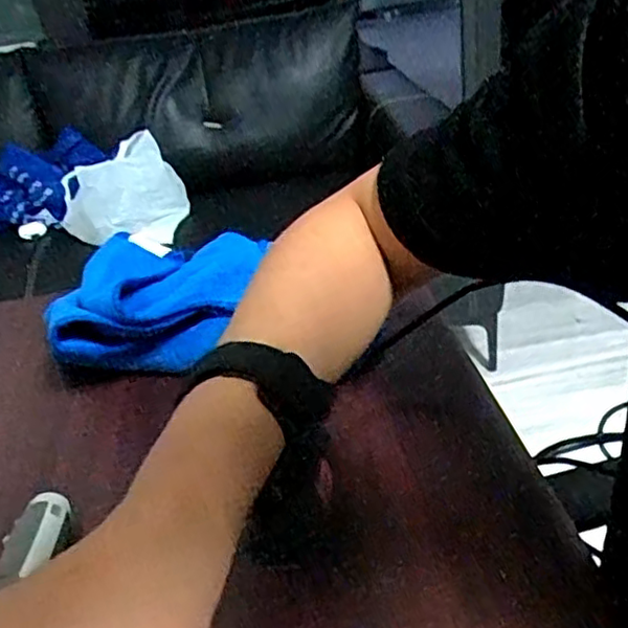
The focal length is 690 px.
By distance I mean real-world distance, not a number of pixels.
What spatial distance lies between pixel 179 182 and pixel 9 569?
154.6cm

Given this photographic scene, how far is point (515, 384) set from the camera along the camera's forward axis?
1762 millimetres

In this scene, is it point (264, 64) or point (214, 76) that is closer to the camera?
point (264, 64)

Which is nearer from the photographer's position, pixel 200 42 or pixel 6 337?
pixel 6 337

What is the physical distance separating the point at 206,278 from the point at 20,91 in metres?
2.176

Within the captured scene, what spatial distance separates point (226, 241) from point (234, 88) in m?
1.544

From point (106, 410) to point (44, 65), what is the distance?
196.3cm

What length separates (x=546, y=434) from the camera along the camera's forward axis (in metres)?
1.666

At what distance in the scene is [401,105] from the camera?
214.8 centimetres

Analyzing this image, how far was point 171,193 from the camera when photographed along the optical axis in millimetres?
1757

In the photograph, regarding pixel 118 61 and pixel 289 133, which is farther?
pixel 289 133

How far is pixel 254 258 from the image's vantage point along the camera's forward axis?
518mm

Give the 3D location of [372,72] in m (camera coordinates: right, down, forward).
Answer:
(0.174, -0.722, 2.059)

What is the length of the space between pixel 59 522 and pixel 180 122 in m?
1.696

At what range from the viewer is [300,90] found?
1.880 m

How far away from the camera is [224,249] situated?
0.524m

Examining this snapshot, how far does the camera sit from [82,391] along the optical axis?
0.495 meters

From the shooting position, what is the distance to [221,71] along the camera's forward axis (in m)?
1.949

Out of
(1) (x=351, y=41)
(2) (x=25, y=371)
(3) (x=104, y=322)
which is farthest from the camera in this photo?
(1) (x=351, y=41)

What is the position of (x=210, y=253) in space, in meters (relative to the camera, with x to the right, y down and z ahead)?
(-0.077, -0.045, 0.514)

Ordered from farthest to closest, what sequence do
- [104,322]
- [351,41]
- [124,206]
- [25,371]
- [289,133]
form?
[289,133], [351,41], [124,206], [25,371], [104,322]

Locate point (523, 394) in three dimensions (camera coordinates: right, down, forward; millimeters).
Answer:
(529, 202, 1741)

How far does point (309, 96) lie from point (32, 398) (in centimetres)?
155.7
